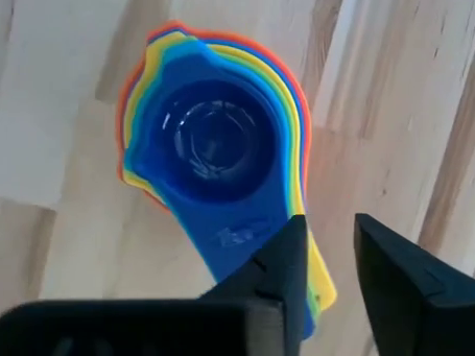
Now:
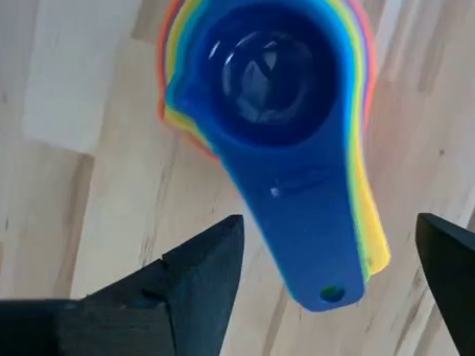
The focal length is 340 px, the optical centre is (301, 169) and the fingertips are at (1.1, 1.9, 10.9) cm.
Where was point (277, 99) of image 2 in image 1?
[224, 159]
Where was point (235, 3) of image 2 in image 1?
[184, 80]
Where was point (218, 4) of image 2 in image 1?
[169, 82]
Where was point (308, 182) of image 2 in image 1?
[253, 231]
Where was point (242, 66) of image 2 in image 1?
[192, 132]
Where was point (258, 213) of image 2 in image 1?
[209, 261]
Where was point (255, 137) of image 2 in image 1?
[205, 193]
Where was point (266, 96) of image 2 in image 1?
[214, 157]
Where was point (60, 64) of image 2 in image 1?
[21, 124]
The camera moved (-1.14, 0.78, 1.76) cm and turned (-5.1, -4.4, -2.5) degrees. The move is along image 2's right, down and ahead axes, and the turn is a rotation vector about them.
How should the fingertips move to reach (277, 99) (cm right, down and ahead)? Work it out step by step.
Match in image 1: (224, 159)
Lens distortion: small
Corrected for the turn = (224, 159) rotated by (5.1, 4.4, 2.5) degrees = (252, 126)
Disparity in y = 126 - 99 = 27 px
Pixels from centre = 126 - 169 = -43 px
Depth = (focal length · move down - pixels from centre · move ahead) / disparity = (340 · 0.78 - (-43) · 1.76) / 27 = (265.2 - (-75.68)) / 27 = 340.88 / 27 = 12.6 cm
Right of the camera = (x - centre x) · depth / focal length = (277 - 301) · 12.6 / 340 = -0.9 cm
Down from the camera = (y - centre y) · depth / focal length = (99 - 169) · 12.6 / 340 = -2.6 cm
From the fingertips = (right, down, depth) - fingertips = (-0.9, -2.6, 12.6) - (1.1, 1.9, 10.9) = (-2.0, -4.5, 1.7) cm
Is that point where the fingertips would close? no
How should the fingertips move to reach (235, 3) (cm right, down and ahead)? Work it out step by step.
Match in image 1: (184, 80)
Lens distortion: small
Corrected for the turn = (184, 80) rotated by (5.1, 4.4, 2.5) degrees = (214, 45)
Disparity in y = 45 - 3 = 42 px
Pixels from centre = 45 - 169 = -124 px
Depth = (focal length · move down - pixels from centre · move ahead) / disparity = (340 · 0.78 - (-124) · 1.76) / 42 = (265.2 - (-218.24)) / 42 = 483.44 / 42 = 11.5 cm
Right of the camera = (x - centre x) · depth / focal length = (235 - 301) · 11.5 / 340 = -2.2 cm
Down from the camera = (y - centre y) · depth / focal length = (3 - 169) · 11.5 / 340 = -5.6 cm
From the fingertips = (right, down, depth) - fingertips = (-2.2, -5.6, 11.5) - (1.1, 1.9, 10.9) = (-3.3, -7.5, 0.6) cm
Is that point where the fingertips would close? no
